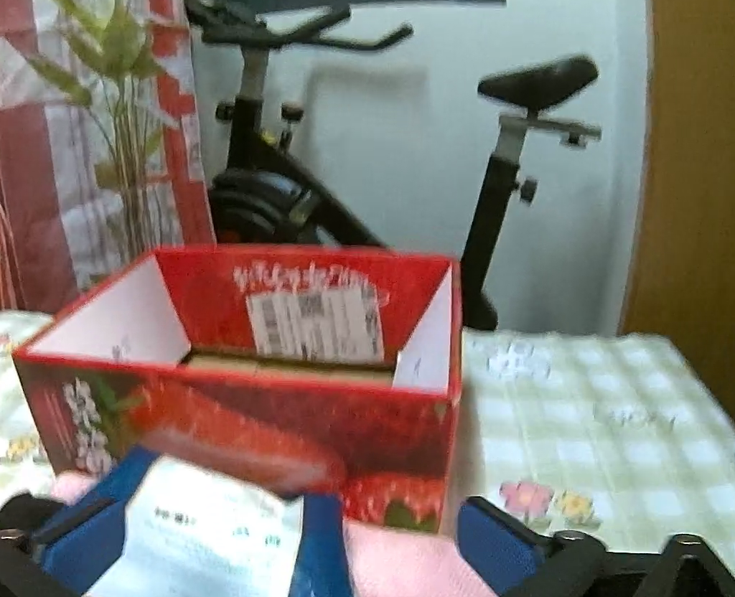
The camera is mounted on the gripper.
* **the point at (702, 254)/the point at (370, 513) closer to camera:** The point at (370, 513).
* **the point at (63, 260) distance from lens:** 81.7 cm.
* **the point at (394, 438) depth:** 29.0 cm.
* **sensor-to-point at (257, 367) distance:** 53.5 cm.
